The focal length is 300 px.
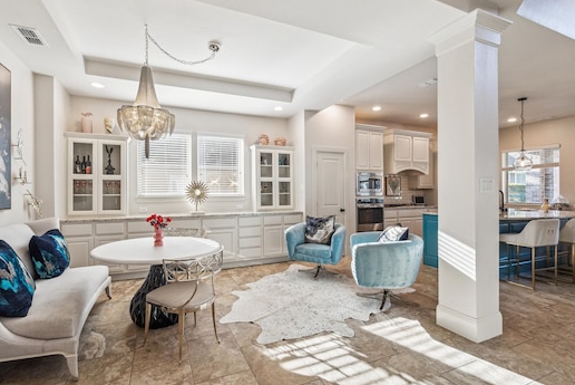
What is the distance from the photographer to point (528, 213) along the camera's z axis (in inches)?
181

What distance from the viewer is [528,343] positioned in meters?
2.55

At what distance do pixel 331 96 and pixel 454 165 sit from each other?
2310 mm

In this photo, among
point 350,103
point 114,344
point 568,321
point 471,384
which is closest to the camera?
point 471,384

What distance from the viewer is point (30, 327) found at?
6.14ft

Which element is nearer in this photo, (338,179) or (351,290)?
(351,290)

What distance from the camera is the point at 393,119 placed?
6.77m

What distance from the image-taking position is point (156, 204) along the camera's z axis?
15.4ft

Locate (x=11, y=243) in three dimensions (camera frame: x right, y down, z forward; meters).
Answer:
(-2.34, 0.43, 2.40)

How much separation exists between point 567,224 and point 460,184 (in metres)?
2.87

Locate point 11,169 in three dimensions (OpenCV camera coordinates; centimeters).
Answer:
(-277, -24, 281)

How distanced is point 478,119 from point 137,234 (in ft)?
13.6

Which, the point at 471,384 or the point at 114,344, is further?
the point at 114,344

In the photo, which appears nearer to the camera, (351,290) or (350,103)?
(351,290)

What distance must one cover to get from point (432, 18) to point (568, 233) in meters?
3.71

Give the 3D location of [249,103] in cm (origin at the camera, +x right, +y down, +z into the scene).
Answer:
(-63, -144, 465)

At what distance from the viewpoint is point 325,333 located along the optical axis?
266cm

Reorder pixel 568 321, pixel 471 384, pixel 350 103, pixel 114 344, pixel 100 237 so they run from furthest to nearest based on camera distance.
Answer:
pixel 350 103 → pixel 100 237 → pixel 568 321 → pixel 114 344 → pixel 471 384

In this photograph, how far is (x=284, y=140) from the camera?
5459 mm

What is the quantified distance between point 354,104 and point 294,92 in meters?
1.42

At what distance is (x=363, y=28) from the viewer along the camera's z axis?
2.57 m

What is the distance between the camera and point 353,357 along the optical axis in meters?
2.30

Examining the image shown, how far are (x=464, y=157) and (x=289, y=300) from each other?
2.24 m
